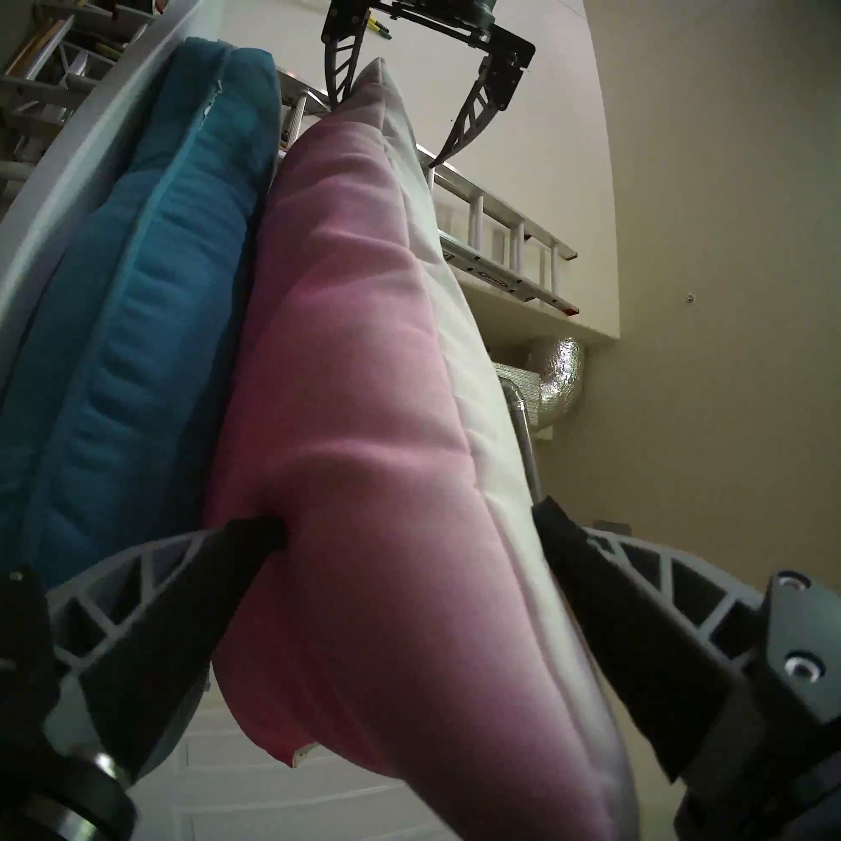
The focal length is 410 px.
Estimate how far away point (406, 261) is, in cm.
14.9
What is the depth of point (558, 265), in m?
2.315
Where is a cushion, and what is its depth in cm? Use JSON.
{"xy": [114, 404], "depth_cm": 13.5}
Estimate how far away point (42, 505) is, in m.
0.111
